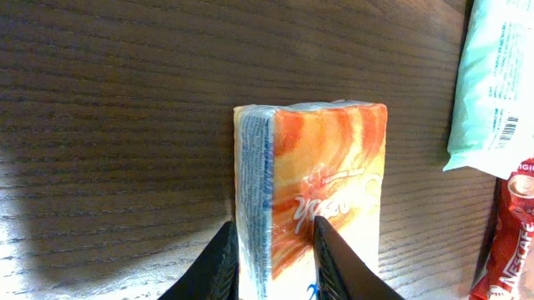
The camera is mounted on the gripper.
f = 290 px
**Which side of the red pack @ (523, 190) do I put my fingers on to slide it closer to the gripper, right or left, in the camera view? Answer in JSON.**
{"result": "right"}

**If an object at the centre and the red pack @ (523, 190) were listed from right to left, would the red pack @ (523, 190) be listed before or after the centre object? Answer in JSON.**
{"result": "before"}

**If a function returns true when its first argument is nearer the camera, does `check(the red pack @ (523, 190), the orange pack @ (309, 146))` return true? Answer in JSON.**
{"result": "no"}

